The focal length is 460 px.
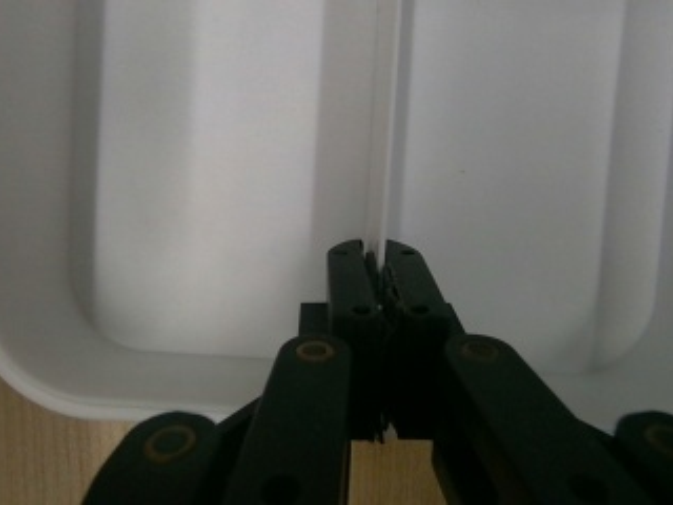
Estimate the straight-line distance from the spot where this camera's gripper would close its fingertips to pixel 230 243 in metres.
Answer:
0.037

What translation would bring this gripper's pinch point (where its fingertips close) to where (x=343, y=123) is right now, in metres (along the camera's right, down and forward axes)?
(-0.004, -0.041, 0.005)

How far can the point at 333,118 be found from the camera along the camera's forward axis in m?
0.120

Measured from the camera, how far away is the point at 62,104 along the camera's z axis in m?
0.096

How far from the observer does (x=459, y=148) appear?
10.9 cm

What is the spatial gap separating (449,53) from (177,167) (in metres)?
0.073

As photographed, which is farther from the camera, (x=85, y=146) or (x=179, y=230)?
(x=179, y=230)

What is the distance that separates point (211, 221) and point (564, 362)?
0.100m

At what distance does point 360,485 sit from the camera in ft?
0.397

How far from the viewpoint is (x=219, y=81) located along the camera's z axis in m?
0.119

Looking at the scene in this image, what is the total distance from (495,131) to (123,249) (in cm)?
9.0

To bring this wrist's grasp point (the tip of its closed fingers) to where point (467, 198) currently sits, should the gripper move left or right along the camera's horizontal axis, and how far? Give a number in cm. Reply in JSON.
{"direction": "right", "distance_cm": 2.6}

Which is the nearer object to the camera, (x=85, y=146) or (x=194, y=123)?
(x=85, y=146)

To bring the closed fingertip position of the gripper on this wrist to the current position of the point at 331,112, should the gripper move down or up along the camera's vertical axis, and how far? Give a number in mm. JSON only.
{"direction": "up", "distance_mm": 44}

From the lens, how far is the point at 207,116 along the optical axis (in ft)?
0.391

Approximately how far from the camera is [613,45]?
0.112 meters

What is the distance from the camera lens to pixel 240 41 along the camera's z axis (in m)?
0.118

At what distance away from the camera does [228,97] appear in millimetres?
119

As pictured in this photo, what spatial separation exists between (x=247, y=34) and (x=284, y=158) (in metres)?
0.033

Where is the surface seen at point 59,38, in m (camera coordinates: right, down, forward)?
(-0.058, -0.045, 0.093)

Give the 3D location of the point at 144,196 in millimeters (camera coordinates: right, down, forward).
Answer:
(-51, -15, 119)

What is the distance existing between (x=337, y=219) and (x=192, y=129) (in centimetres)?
4.6

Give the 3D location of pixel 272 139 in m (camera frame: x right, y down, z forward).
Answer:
(-0.017, -0.030, 0.121)

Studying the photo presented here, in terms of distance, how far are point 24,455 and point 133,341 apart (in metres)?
0.051
